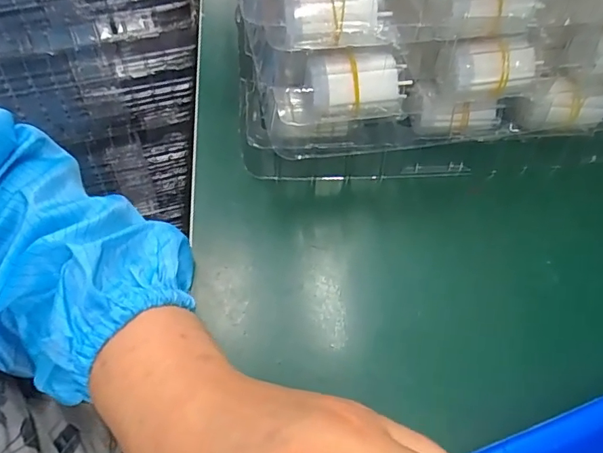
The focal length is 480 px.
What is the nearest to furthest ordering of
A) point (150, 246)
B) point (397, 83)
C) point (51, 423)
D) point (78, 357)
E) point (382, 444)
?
point (382, 444), point (78, 357), point (150, 246), point (397, 83), point (51, 423)

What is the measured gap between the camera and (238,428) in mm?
172

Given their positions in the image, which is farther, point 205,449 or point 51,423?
point 51,423

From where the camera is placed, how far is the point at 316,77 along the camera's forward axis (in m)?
0.291

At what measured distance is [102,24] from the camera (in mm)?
546

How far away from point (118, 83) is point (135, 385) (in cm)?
50.4

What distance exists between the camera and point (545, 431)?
0.223 meters

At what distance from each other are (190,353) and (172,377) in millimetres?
16

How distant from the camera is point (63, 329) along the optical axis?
21.8 cm

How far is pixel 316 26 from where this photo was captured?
265 mm

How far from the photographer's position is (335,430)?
0.539ft

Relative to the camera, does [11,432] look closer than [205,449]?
No

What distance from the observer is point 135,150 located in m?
0.712

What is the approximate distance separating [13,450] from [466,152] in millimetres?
332

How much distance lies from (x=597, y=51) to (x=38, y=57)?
565mm

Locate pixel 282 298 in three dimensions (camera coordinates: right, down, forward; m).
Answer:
(-0.016, 0.059, 0.404)

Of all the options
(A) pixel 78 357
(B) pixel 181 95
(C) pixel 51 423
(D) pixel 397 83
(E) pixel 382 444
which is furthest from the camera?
(B) pixel 181 95

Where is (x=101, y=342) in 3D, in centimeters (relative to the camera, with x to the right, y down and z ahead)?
(-8.9, 5.1, 21.8)

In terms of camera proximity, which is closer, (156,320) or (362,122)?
(156,320)

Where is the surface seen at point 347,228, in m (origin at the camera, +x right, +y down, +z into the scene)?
(0.036, 0.001, 0.369)

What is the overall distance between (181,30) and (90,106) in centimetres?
15.8

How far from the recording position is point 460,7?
0.945 feet

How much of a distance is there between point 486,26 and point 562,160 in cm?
12.4
